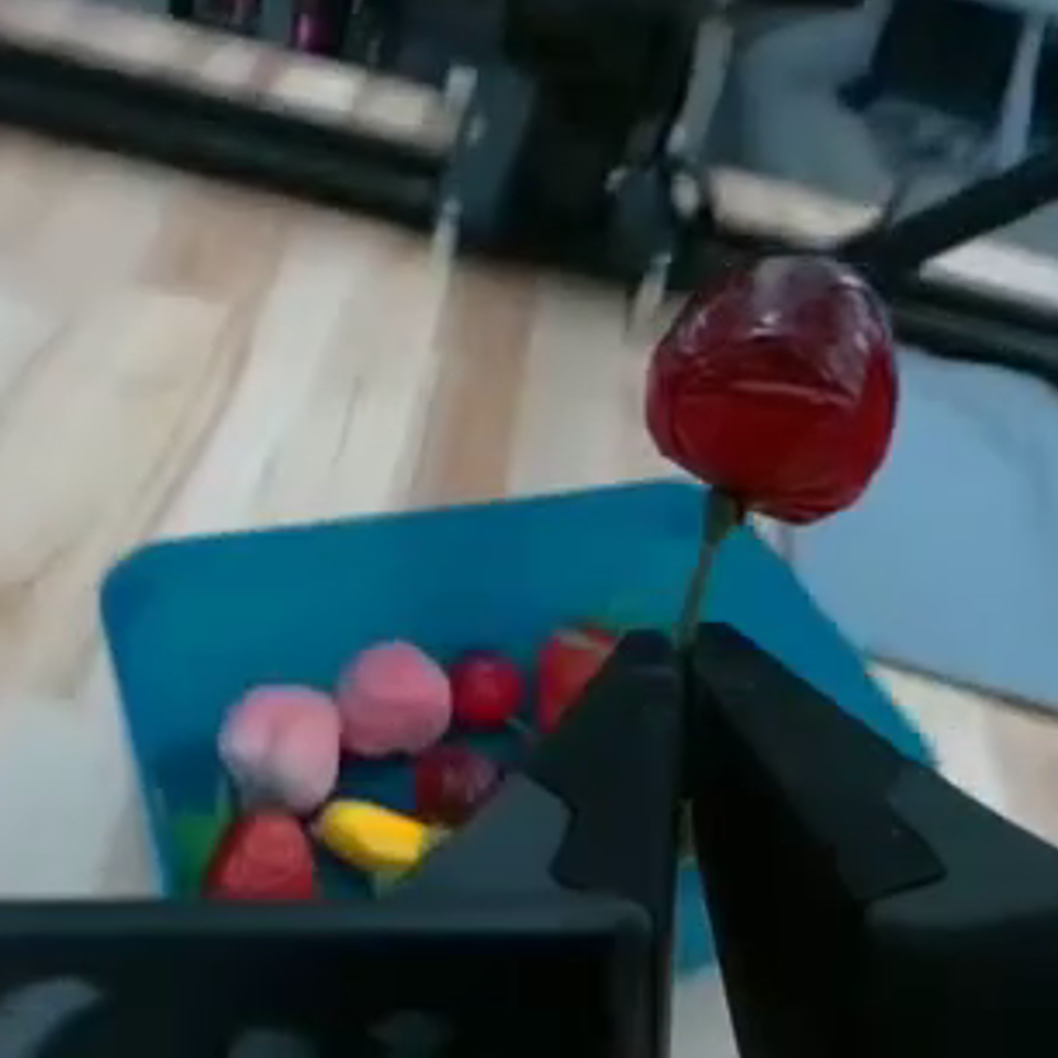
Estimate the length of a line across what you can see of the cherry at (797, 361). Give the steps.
True size: about 2.5 cm
Endpoints: (716, 487), (853, 275)
Size in pixels = sqrt((853 - 716)^2 + (487 - 275)^2) = 252 px
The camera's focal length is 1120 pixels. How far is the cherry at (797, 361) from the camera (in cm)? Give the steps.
Depth = focal length * true size / size in pixels = 1120 * 2.5 / 252 = 11.1 cm
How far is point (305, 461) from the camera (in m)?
0.41
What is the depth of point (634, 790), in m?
0.07
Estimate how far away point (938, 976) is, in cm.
4.9
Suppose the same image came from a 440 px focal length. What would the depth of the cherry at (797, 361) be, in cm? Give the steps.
Depth = focal length * true size / size in pixels = 440 * 2.5 / 252 = 4.4 cm
